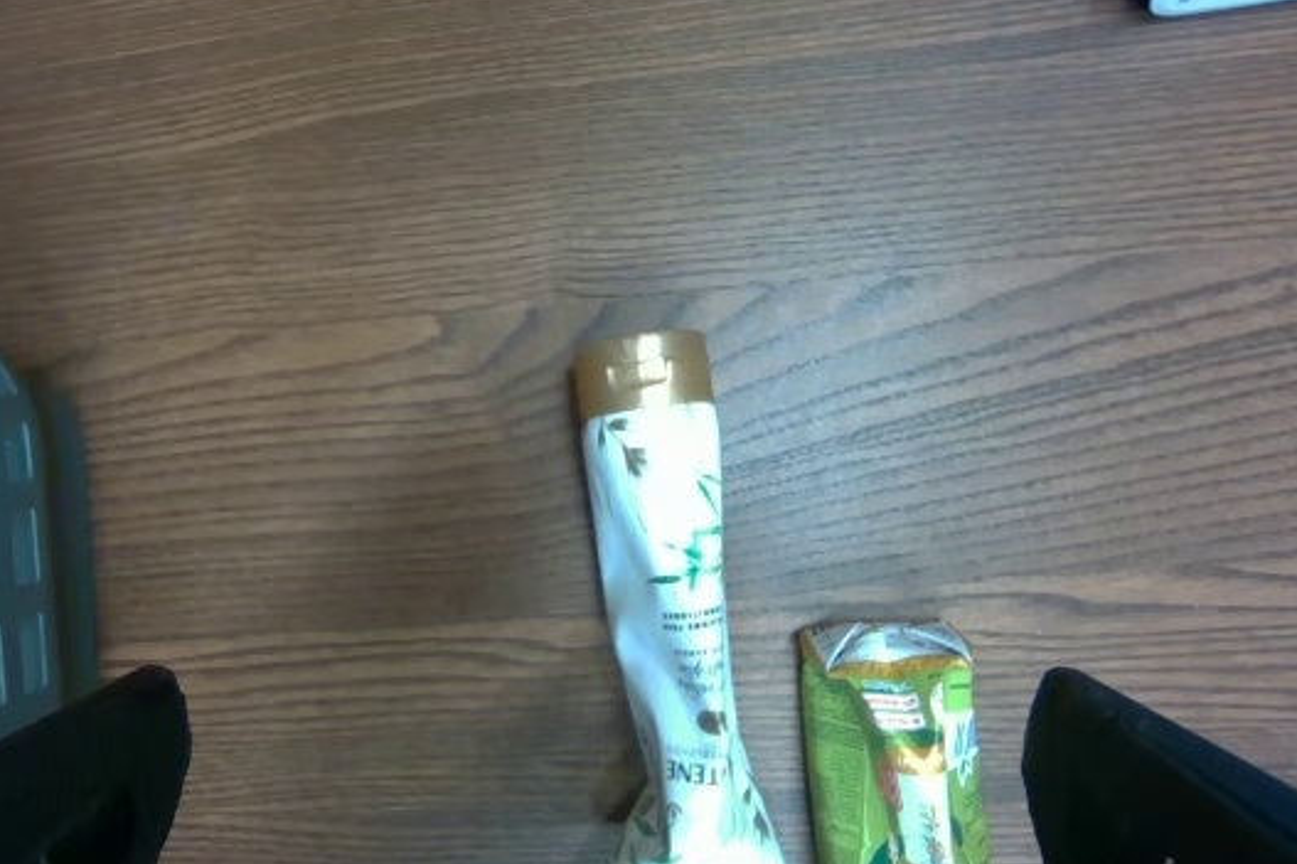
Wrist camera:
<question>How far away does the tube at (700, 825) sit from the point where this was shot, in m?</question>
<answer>0.251 meters</answer>
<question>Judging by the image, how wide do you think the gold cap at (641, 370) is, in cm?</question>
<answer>2.4 centimeters</answer>
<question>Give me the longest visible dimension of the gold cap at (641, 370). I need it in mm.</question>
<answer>46 millimeters</answer>
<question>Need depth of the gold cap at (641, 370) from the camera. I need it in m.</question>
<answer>0.272 meters</answer>
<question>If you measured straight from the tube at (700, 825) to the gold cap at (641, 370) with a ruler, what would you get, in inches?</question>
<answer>5.8 inches</answer>
